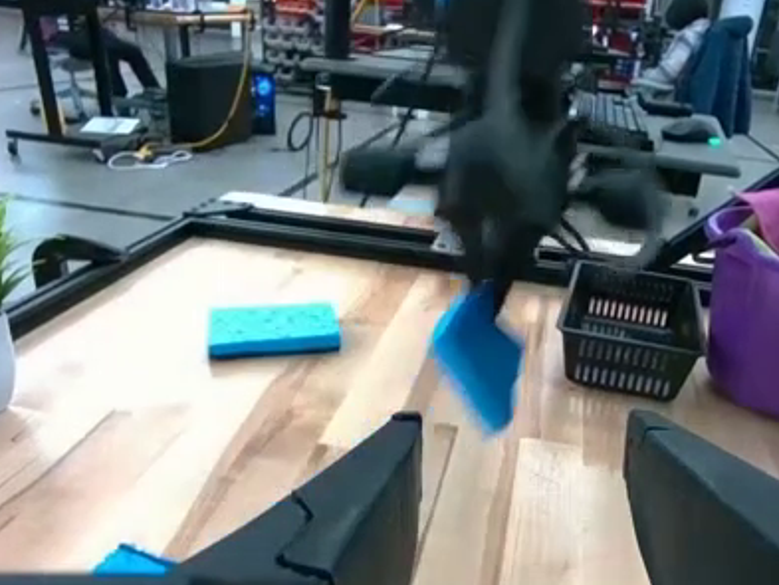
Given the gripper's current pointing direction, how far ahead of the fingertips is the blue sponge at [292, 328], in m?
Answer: 0.399m more.
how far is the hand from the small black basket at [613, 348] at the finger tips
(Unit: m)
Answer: About 0.390m from the small black basket at [613, 348].
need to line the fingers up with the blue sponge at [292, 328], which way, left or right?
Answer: The answer is left.
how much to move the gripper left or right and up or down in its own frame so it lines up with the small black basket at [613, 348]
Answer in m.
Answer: Move the gripper 0.096m right and 0.127m down.
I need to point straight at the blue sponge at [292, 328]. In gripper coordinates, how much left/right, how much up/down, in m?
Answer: Move the gripper 0.159m left and 0.128m down.
